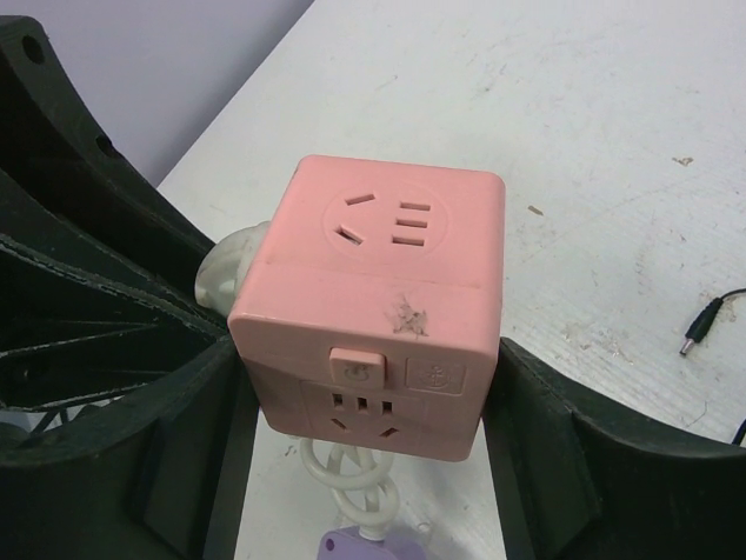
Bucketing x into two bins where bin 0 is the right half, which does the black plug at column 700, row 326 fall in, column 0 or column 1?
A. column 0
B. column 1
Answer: A
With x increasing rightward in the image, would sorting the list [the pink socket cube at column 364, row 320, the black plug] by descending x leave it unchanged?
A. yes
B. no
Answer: B
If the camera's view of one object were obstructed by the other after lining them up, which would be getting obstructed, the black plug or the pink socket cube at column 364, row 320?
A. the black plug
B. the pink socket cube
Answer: A
